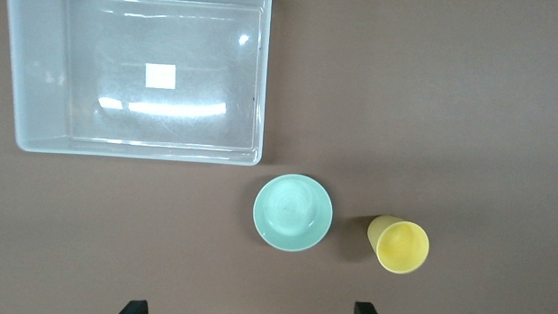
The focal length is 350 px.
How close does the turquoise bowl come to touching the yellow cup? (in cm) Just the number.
6.0
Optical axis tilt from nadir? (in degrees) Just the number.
5
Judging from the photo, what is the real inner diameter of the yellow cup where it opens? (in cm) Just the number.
7.0
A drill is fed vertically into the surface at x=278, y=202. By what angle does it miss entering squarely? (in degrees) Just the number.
1
